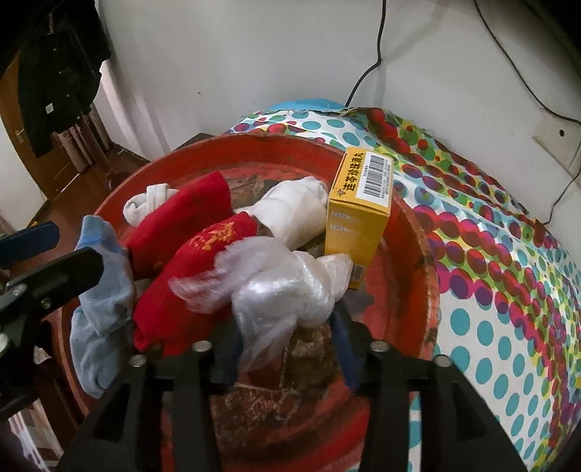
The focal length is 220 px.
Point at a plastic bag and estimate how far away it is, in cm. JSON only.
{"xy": [277, 289], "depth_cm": 9.1}
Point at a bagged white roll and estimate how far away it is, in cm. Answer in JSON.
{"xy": [293, 208], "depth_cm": 15.1}
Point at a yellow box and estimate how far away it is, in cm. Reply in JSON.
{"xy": [360, 195], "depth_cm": 9.9}
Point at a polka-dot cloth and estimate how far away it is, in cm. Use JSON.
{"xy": [458, 200], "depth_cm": 20.9}
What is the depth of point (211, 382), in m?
0.061
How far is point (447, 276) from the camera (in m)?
0.166
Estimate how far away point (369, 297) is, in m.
0.160
